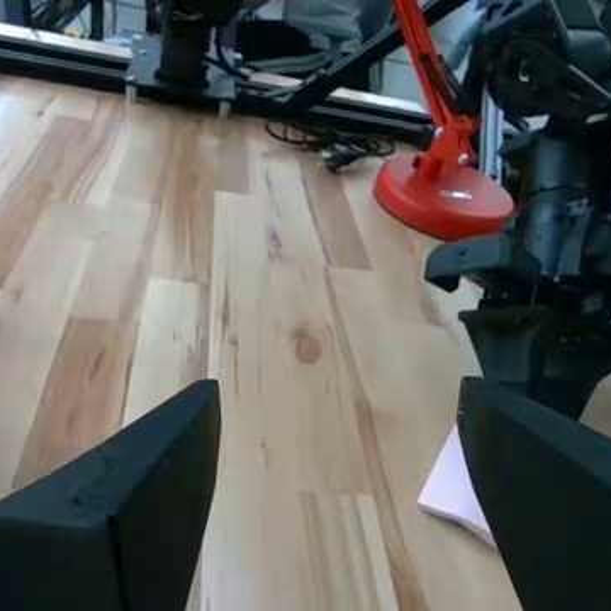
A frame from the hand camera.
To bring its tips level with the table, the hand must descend 6.5 inches.
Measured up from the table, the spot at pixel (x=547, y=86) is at 6.9 inches.
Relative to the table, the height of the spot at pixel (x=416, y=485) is 0.0 inches.
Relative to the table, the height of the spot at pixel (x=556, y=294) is 3.9 inches.
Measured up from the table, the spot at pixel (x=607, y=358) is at 3.0 inches.
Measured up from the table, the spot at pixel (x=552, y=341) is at 3.1 inches.
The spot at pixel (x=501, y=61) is 7.0 inches above the table.
